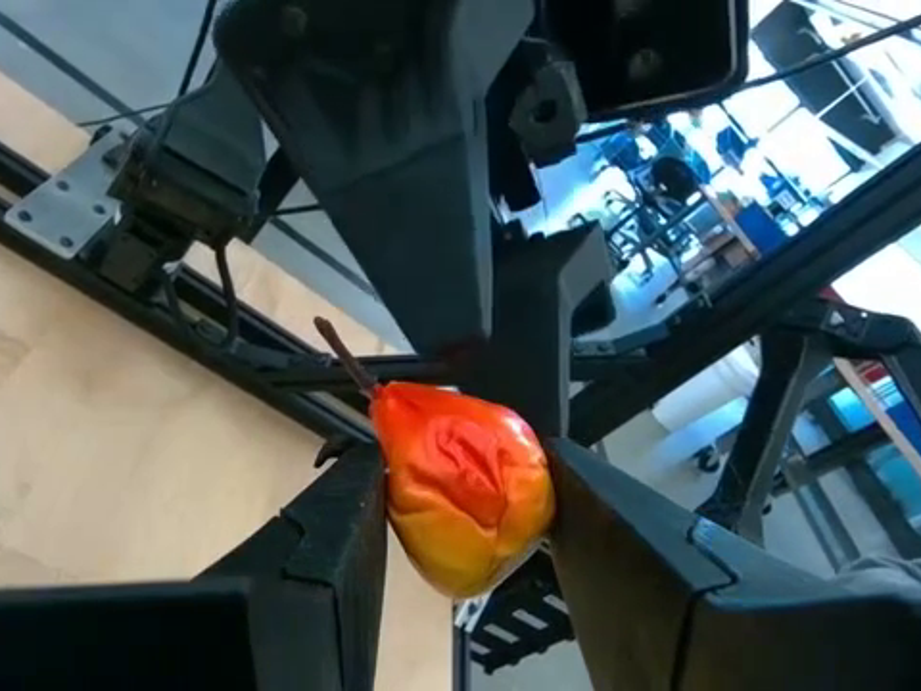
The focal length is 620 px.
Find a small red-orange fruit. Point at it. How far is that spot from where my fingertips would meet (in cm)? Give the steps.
Where the fingertips would meet: at (467, 460), depth ≈ 11.0 cm
Small red-orange fruit: at (459, 478), depth ≈ 9.1 cm
Ahead = object depth - fingertip depth = 9.1 - 11.0 = -1.9 cm
Right of the fingertips ≈ -0.3 cm
Down from the fingertips ≈ 0.0 cm
Straight-line distance = sqrt(ahead^2 + right^2 + down^2) = sqrt((-1.9)^2 + (-0.3)^2 + 0.0^2) = 1.9 cm
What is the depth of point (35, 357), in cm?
40.1
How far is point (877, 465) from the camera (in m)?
3.42
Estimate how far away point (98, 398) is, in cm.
41.4
